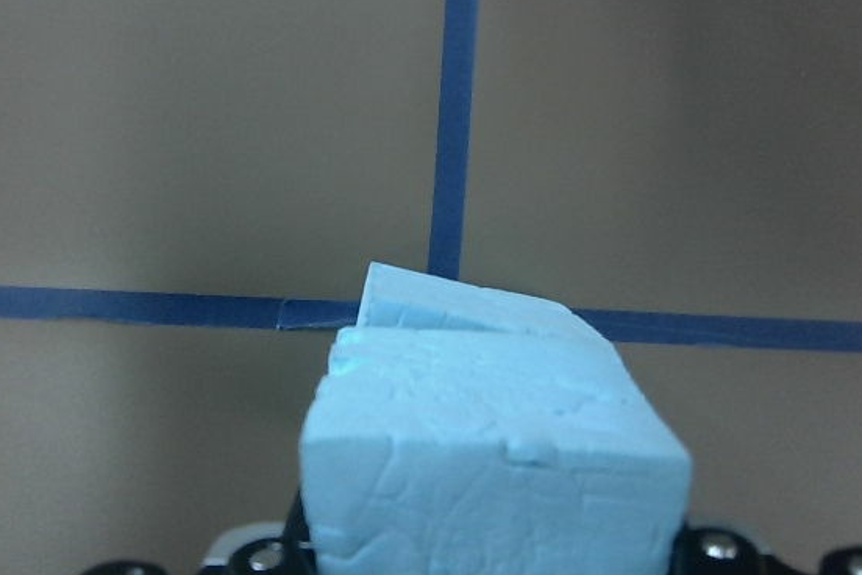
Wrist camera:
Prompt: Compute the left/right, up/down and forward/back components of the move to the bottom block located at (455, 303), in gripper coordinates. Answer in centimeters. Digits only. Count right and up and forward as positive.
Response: -0.1, 2.8, 4.9

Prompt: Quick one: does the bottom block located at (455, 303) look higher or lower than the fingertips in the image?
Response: higher

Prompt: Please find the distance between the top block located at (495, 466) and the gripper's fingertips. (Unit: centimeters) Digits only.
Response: 4.0

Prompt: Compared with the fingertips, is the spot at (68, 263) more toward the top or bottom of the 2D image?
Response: top

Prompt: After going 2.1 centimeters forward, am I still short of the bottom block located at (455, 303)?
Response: yes

